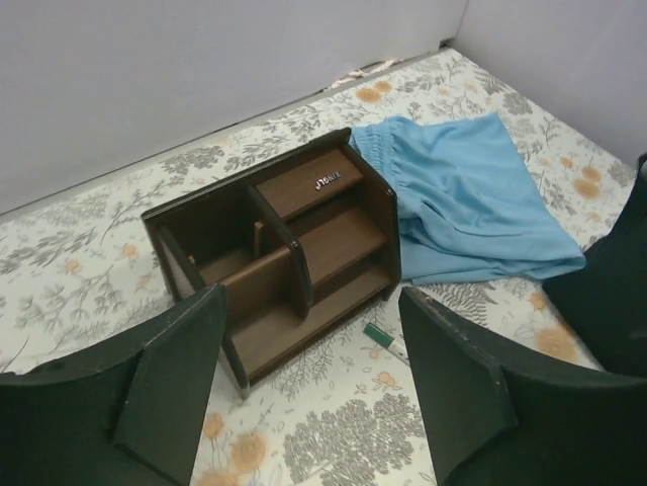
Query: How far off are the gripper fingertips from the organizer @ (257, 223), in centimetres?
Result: I'd put it at 18.6 centimeters.
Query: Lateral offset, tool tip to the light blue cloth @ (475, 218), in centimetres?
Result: For the light blue cloth: 19.5 centimeters to the right.
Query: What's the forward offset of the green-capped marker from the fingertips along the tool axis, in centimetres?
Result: Roughly 10.1 centimeters ahead of the tips.
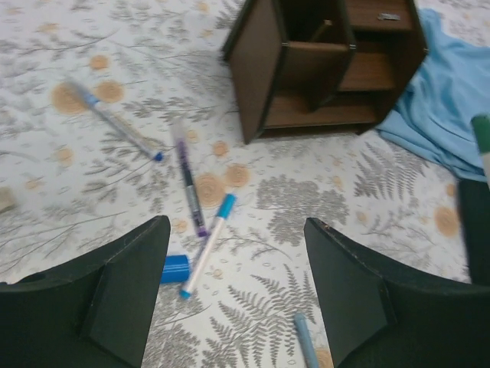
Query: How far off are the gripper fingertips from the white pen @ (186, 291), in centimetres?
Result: I'd put it at 18.6 centimeters.
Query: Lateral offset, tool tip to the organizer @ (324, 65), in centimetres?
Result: For the organizer: 9.0 centimeters to the right.
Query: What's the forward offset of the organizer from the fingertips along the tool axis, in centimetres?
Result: Roughly 21.9 centimeters ahead of the tips.
